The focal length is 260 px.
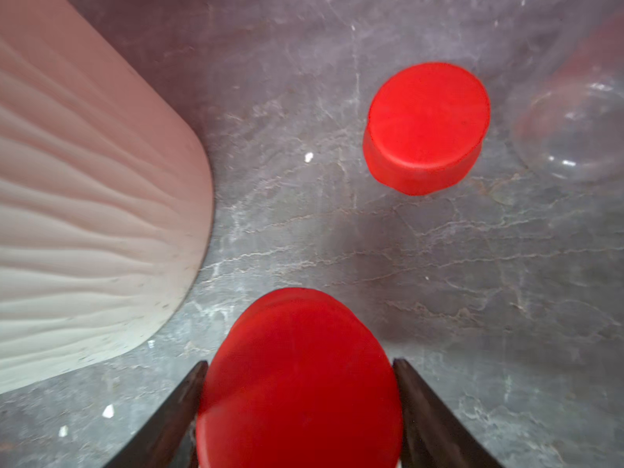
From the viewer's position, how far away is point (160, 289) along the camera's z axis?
16.9 centimetres

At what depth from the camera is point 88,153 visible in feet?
0.355

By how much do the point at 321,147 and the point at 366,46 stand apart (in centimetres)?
8.3

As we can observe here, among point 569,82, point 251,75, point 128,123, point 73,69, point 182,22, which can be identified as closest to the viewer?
point 73,69

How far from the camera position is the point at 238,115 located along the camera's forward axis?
8.70 inches

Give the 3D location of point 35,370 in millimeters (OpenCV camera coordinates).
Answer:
(-140, 64, 126)

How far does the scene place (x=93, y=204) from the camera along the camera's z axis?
0.112m

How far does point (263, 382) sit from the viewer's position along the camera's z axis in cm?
7.8

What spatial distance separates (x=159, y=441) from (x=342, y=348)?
0.176 ft

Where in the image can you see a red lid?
(299, 389)

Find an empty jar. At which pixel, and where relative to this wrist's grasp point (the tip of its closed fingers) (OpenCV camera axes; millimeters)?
[584, 130], offset (158, -104, 60)

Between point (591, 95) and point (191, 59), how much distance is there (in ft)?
1.004

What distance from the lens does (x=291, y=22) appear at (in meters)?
0.226

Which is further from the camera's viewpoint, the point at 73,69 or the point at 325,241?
the point at 325,241

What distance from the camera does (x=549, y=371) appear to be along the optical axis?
14.2 cm

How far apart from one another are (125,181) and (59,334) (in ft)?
0.248

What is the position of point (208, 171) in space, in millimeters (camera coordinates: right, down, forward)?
(-85, -48, 211)

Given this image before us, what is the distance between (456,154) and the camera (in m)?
0.144
